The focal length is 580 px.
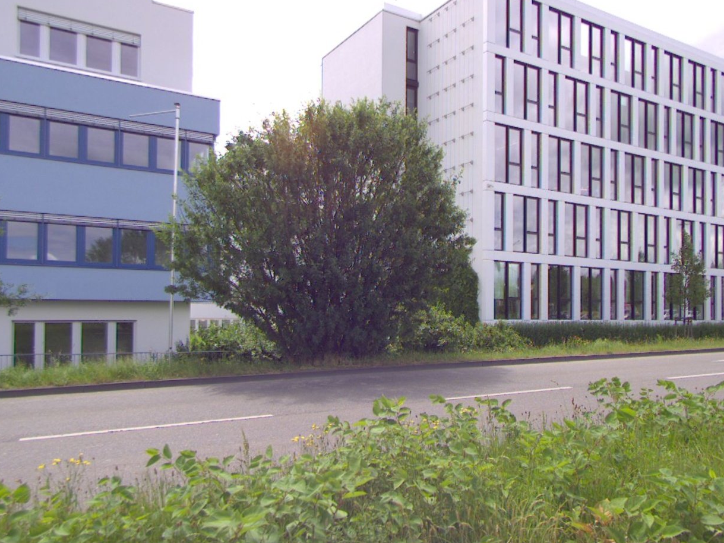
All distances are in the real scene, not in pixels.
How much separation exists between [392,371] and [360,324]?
2108 mm

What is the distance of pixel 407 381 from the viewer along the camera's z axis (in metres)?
10.7

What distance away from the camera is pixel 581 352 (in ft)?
53.9

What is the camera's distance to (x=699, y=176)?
4163cm

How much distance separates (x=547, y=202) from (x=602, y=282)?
606 cm

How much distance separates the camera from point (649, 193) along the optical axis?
3873 cm

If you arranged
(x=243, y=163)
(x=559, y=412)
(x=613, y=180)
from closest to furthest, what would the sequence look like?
(x=559, y=412)
(x=243, y=163)
(x=613, y=180)

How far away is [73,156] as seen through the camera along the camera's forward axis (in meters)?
21.3

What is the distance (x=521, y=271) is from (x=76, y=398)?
1059 inches

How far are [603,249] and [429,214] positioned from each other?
958 inches

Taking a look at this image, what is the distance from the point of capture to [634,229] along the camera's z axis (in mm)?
37371

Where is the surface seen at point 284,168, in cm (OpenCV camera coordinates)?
(-153, -195, 1158)

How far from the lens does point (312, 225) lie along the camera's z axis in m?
14.5

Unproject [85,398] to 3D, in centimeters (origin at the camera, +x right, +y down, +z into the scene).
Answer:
(-418, 185, 869)

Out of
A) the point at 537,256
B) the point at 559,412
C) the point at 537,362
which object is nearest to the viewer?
the point at 559,412

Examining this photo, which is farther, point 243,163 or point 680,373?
point 680,373

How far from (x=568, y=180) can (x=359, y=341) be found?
2463 cm

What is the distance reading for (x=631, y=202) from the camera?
37.3m

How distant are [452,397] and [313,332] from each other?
4382 mm

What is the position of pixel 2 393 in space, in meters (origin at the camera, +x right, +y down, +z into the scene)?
(-5.71, 1.86, 9.08)

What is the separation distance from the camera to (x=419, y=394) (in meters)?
9.39

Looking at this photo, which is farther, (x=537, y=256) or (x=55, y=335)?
(x=537, y=256)
